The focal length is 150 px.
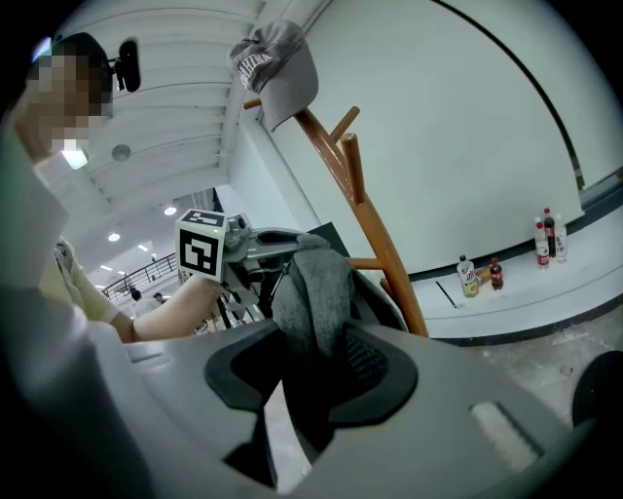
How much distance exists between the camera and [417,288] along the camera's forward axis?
0.855m

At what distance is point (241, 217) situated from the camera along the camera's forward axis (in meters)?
0.211

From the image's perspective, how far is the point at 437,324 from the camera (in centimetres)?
56.2

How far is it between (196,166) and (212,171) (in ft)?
0.972

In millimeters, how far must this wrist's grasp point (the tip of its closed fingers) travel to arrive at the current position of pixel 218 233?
126

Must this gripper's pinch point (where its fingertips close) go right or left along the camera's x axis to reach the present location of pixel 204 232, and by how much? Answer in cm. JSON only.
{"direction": "left", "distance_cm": 11.5}

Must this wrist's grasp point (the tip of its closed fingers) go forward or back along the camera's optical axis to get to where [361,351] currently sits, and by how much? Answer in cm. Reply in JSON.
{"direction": "back", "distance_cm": 3.6}

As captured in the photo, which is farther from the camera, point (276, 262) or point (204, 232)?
point (276, 262)

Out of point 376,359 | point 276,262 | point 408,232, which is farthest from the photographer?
point 408,232

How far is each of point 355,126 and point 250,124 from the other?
51.70 inches

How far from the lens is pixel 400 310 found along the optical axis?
21.1cm

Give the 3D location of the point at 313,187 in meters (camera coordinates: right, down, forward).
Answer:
(-0.007, -0.513, 1.252)

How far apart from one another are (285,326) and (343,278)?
0.166 feet

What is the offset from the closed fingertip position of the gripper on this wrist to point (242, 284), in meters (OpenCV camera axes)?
(-0.089, -0.001, 0.075)

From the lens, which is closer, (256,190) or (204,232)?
(204,232)

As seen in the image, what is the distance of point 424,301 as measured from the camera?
2.363 feet

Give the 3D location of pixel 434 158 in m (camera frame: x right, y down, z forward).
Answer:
(0.609, -0.442, 0.556)

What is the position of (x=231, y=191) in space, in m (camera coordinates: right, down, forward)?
(-1.468, -0.946, 2.294)

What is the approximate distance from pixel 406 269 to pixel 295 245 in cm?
96.8

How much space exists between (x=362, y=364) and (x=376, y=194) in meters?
0.970

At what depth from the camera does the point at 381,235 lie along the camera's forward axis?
201mm

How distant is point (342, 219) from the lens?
1174 mm

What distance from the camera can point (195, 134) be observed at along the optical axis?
4.263ft

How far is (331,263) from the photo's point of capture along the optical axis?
4.16 inches

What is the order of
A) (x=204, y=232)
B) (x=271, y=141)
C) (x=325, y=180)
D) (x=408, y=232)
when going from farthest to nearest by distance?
(x=271, y=141), (x=325, y=180), (x=408, y=232), (x=204, y=232)

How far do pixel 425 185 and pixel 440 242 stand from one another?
12.91 inches

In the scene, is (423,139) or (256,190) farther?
(256,190)
